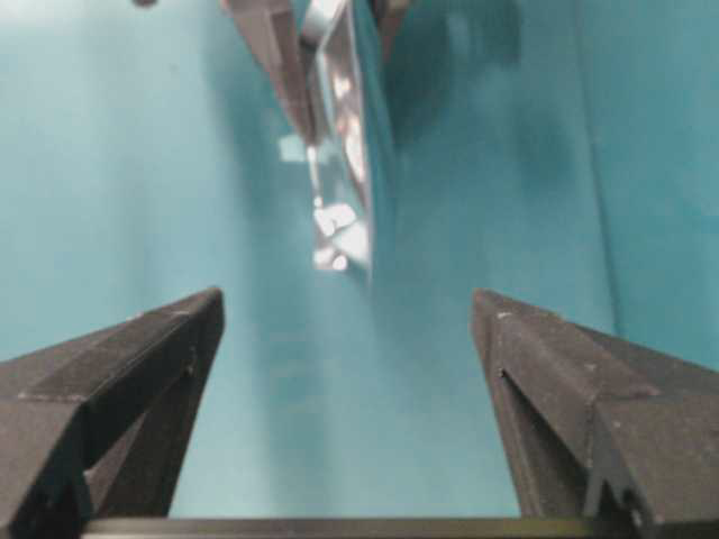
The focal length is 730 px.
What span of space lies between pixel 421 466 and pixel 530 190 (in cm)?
15.3

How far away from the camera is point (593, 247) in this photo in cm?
37.6

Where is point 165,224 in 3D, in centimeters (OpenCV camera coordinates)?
(-9.7, -2.9, 37.5)

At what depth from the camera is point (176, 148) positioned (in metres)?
0.375

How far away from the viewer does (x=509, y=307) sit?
0.435 ft

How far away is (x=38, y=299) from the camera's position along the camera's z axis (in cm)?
37.5

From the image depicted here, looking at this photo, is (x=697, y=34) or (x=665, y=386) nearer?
(x=665, y=386)

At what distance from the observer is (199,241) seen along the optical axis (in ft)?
1.232

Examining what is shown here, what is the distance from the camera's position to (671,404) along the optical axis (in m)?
0.087

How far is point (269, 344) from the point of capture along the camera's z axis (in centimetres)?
37.6

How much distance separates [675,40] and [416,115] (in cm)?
13.9

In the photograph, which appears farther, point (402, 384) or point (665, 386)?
point (402, 384)

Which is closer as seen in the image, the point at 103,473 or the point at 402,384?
the point at 103,473

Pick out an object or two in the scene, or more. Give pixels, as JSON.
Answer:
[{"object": "bag", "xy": [349, 147]}]

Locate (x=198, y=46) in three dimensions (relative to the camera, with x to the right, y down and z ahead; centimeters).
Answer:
(-8.0, -12.0, 37.4)

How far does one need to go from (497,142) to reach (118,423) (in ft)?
1.005

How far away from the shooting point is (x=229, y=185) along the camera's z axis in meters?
0.375

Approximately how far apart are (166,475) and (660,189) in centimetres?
32.6
